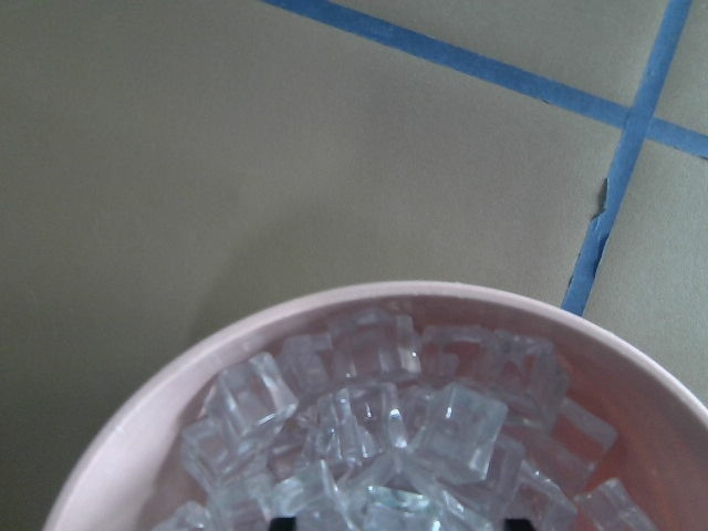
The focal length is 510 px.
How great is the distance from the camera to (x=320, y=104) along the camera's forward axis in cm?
22.8

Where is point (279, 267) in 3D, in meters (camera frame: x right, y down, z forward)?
(-0.034, 0.001, 0.227)

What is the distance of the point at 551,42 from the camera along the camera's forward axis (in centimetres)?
22.8

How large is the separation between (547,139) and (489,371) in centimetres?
11.8

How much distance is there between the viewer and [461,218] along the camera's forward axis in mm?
228

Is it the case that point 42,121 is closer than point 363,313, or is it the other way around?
point 363,313

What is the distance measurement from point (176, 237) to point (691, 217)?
0.755 ft

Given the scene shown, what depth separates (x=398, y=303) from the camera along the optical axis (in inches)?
6.33

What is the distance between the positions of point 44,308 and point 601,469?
0.235m

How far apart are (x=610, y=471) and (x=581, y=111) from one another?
15.0 centimetres

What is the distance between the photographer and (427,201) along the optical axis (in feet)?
0.747

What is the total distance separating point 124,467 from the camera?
0.484 ft

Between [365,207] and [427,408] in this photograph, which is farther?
[365,207]

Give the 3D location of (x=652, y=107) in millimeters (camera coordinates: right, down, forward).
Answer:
(133, -70, 228)

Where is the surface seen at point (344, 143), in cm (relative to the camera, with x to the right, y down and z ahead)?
(-0.5, -5.4, 22.8)

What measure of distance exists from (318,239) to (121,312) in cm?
9.3

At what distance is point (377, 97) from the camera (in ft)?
0.748

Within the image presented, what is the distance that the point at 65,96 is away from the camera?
228 millimetres

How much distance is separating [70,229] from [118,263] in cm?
2.7

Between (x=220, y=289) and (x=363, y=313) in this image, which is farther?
(x=220, y=289)

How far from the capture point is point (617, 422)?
6.62 inches
